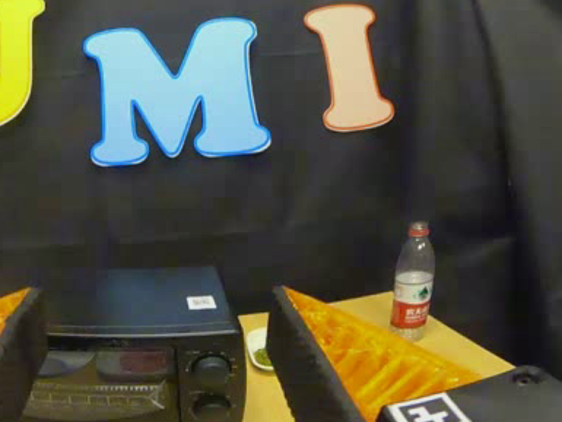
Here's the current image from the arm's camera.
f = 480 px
Q: Is the camera closer to pixel 375,83 than to the black toaster oven at 135,371?
A: No
Q: Pixel 375,83 is how far from the black toaster oven at 135,371? (in millimeters) Just the number.
A: 832
Q: Tell me the distance from the viewpoint to pixel 340,139. (in millimeters) Just the number.
A: 991
